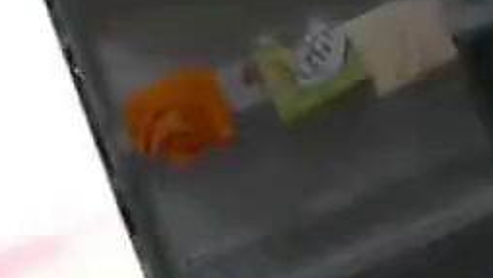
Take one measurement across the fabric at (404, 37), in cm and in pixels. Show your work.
True size ≈ 15.0 cm
Opposite edges: (388, 4), (422, 74)
Size in pixels = sqrt((422 - 388)^2 + (74 - 4)^2) = 78 px
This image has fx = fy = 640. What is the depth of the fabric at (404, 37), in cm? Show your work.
Distance = focal length * true size / size in pixels = 640 * 15.0 / 78 = 123.1 cm
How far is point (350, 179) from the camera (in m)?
1.598
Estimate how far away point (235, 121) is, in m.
1.179
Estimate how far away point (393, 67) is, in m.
1.216
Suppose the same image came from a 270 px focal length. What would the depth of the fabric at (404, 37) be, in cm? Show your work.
Distance = focal length * true size / size in pixels = 270 * 15.0 / 78 = 51.9 cm
